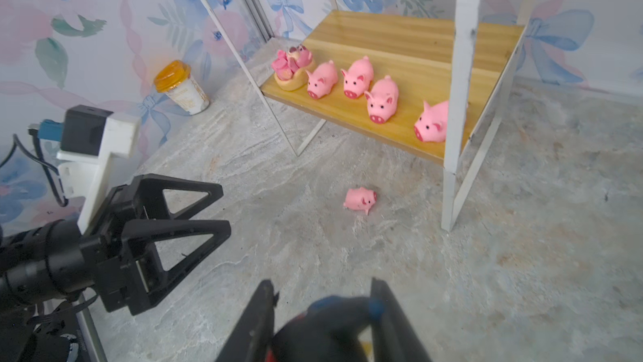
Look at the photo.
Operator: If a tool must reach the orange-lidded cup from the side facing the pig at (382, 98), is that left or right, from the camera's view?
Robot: right
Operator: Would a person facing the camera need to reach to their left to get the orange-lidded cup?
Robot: no
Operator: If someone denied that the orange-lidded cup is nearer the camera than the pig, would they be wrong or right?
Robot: right
